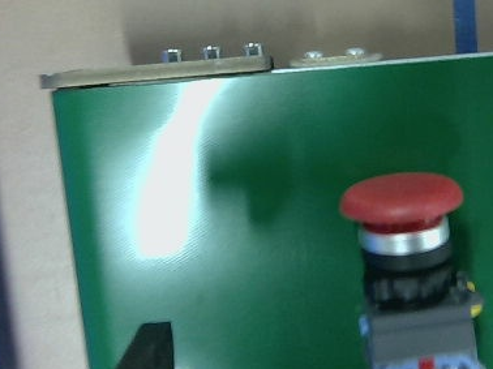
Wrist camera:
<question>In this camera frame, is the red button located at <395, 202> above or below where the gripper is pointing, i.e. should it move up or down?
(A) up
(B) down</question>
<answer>A</answer>
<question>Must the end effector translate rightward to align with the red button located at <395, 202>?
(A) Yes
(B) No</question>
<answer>A</answer>
